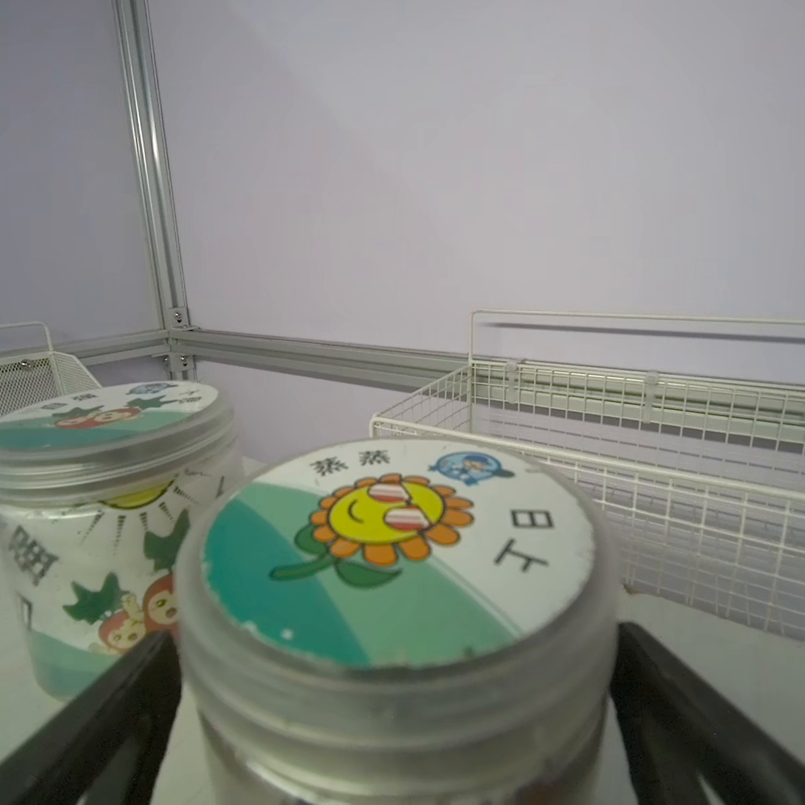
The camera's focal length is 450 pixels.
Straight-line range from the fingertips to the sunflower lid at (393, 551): 2.8 centimetres.
